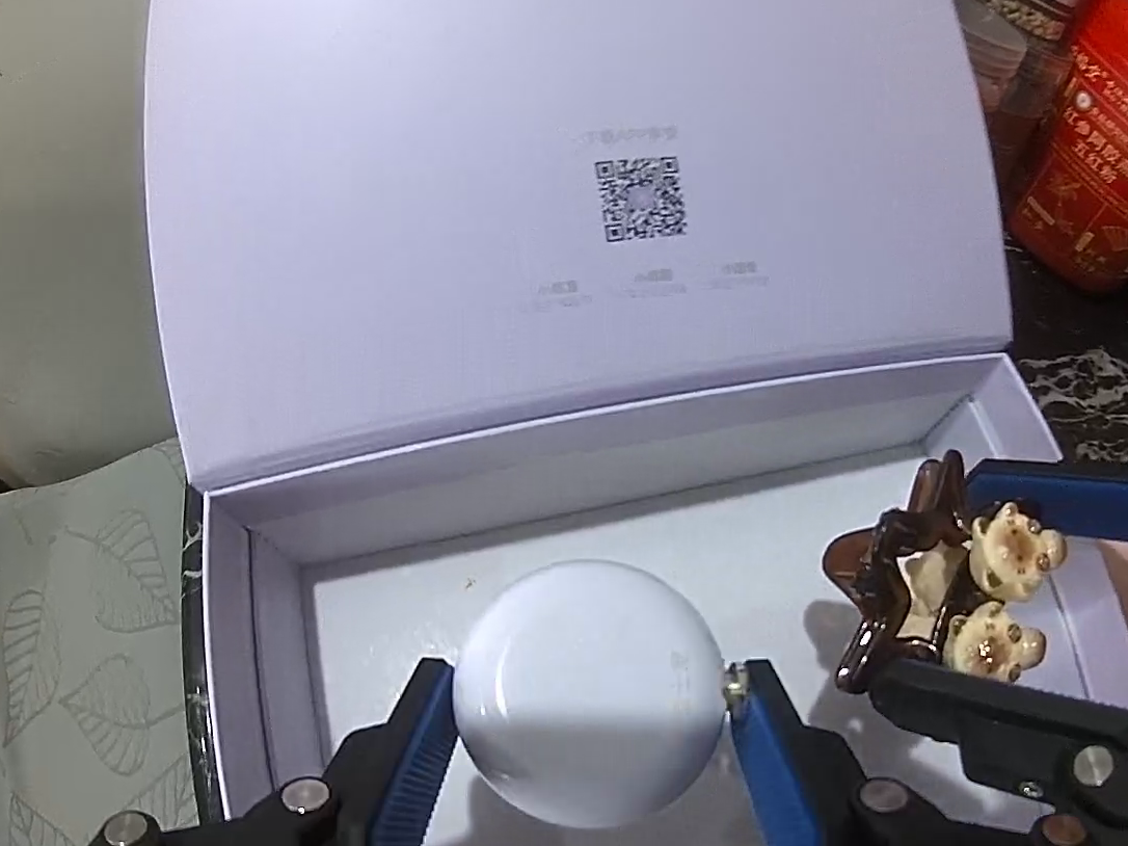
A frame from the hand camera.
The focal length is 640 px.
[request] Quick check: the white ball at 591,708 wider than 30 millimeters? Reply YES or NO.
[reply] YES
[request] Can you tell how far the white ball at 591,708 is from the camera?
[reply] The white ball at 591,708 sits 0.102 meters from the camera.
